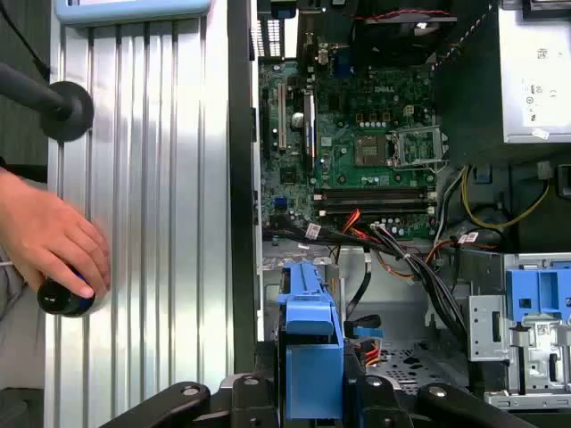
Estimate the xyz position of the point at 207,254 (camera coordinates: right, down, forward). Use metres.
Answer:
(-0.104, 0.050, 0.484)

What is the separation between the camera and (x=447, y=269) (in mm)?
444

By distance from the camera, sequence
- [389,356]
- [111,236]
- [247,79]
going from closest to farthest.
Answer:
[247,79]
[389,356]
[111,236]

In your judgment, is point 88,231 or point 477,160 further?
point 88,231

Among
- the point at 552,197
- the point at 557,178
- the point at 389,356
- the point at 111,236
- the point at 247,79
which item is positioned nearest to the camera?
the point at 247,79

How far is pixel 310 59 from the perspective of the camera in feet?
1.519

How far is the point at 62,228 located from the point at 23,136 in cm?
121.4

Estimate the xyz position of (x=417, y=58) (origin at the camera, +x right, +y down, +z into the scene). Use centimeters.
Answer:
(16.1, -19.2, 42.4)

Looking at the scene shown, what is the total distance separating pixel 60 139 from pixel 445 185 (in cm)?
53.5

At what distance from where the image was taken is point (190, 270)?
484mm

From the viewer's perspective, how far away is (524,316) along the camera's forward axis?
31.8 cm

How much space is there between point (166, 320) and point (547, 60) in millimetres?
530

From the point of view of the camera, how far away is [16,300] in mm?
692

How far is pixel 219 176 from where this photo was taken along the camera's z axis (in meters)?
0.487

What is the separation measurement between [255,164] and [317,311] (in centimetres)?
21.2

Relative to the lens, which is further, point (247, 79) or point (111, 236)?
point (111, 236)

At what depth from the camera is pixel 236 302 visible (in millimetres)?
313

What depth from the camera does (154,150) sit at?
1.613ft

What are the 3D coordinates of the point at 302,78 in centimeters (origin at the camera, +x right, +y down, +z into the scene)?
(2.4, -18.5, 47.0)

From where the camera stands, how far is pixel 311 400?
0.127 metres

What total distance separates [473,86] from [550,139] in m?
0.097

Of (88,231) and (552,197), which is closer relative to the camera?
(552,197)

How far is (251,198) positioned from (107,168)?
0.284m
